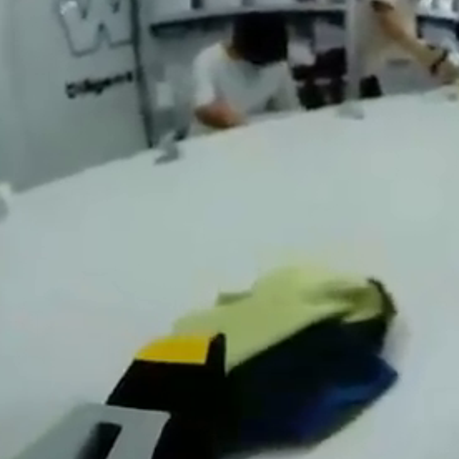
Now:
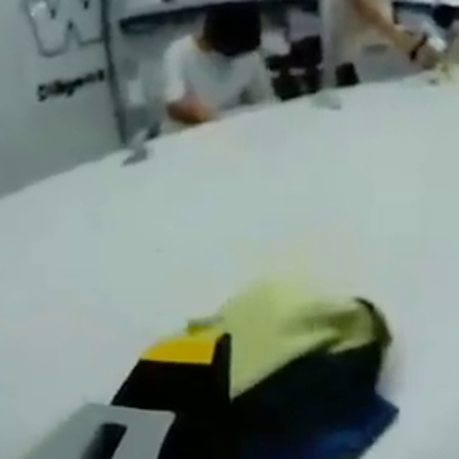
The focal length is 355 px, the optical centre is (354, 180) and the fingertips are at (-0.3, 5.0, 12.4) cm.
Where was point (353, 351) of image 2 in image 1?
[361, 322]
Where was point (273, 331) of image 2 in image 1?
[293, 301]
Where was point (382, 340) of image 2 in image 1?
[388, 314]
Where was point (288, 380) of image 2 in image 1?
[300, 345]
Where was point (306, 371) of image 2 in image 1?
[318, 337]
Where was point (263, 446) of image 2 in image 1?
[274, 397]
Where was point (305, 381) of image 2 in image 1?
[317, 344]
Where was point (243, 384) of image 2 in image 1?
[255, 349]
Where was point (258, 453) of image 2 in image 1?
[269, 403]
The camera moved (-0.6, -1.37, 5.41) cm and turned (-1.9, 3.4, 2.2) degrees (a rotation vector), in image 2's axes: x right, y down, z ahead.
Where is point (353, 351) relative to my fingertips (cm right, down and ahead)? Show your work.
In image 1: (361, 322)
Lens distortion: too large to triangulate
Estimated depth ≈ 25.2 cm
Right of the camera ≈ -0.1 cm
Down from the camera ≈ 13.2 cm
Offset = (right, down, depth) − fingertips = (-0.1, 13.2, 25.2) − (-0.3, 5.0, 12.4) = (0.2, 8.2, 12.8) cm
Between the fingers? no
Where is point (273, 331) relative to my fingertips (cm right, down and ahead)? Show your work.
In image 1: (293, 301)
Lens distortion: too large to triangulate
Estimated depth ≈ 24.8 cm
Right of the camera ≈ -6.2 cm
Down from the camera ≈ 11.5 cm
Offset = (right, down, depth) − fingertips = (-6.2, 11.5, 24.8) − (-0.3, 5.0, 12.4) = (-5.9, 6.5, 12.4) cm
Between the fingers? no
